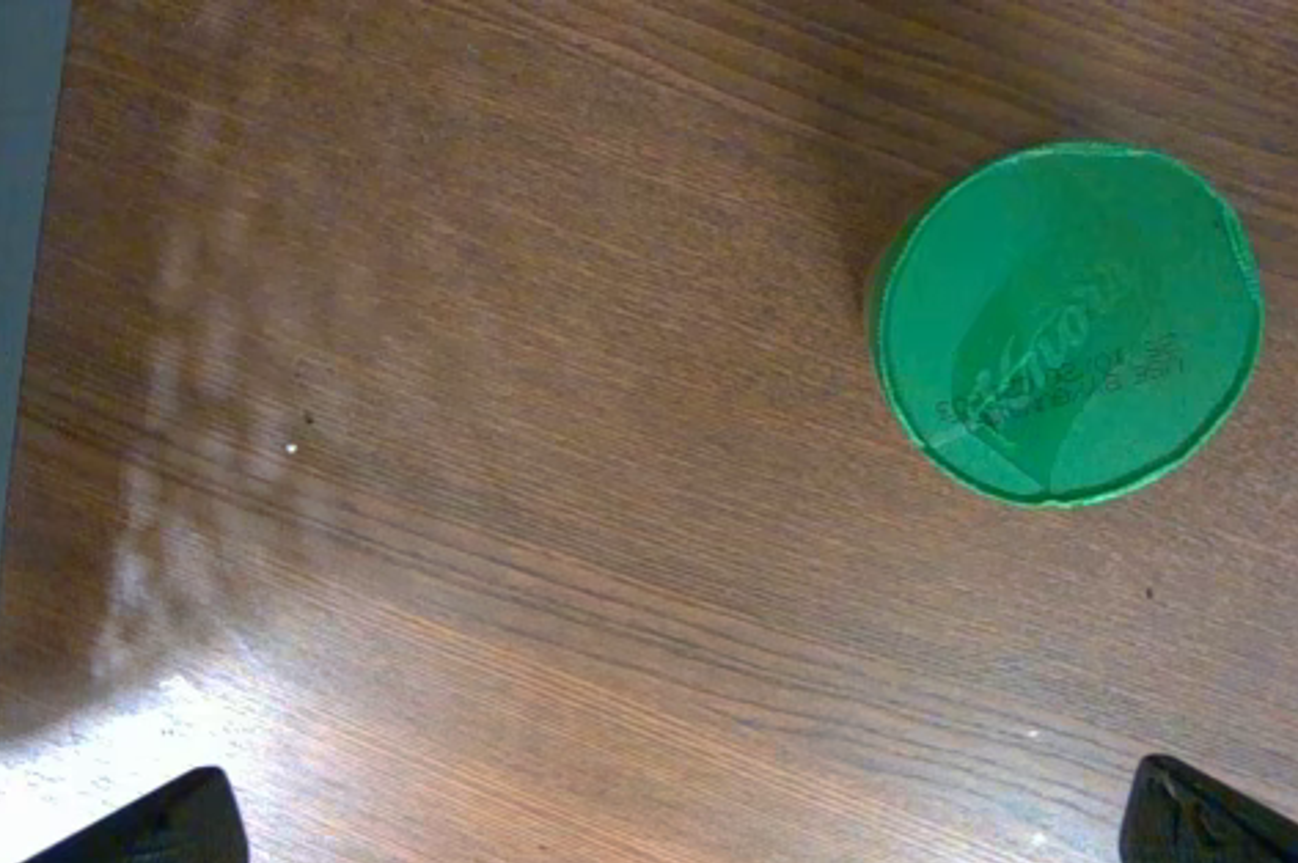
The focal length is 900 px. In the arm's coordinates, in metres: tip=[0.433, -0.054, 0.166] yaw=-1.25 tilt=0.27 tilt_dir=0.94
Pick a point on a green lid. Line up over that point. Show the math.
Green lid: at (1062, 317)
Going straight down, the gripper lands at: (780, 475)
Gap right in the picture ≈ 0.053 m
Gap up in the picture ≈ 0.050 m
Picture right, in the arm's axes = (cos(yaw), sin(yaw)) = (cos(-1.25), sin(-1.25)) = (0.315, -0.949)
Picture up, in the arm's axes = (-sin(yaw), cos(yaw)) = (0.949, 0.315)
Move = gap right · picture right + gap up · picture up = 0.053 · (0.315, -0.949) + 0.050 · (0.949, 0.315) = (0.064, -0.035) m
New position = tip + move = (0.433, -0.054) + (0.064, -0.035) = (0.497, -0.089) m
Length of the move = √(0.064² + (-0.035)²) = 0.073 m
Lined up before the move (within 0.02 m)? 0.073 ≥ 0.02, so no
